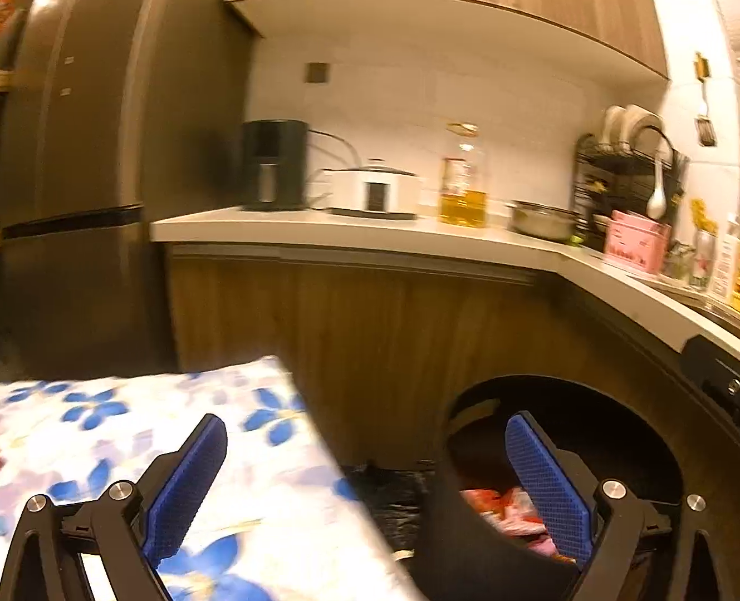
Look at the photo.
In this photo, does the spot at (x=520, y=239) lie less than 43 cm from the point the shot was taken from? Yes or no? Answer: no
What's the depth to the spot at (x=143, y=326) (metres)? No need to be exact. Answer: ~0.71 m
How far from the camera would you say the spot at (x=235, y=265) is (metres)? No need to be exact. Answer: ~0.76 m
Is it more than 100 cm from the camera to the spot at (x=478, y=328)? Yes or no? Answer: no
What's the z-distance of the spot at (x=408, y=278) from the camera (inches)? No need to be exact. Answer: ~29 in
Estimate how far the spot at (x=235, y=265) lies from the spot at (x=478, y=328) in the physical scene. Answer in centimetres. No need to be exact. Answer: ~58 cm
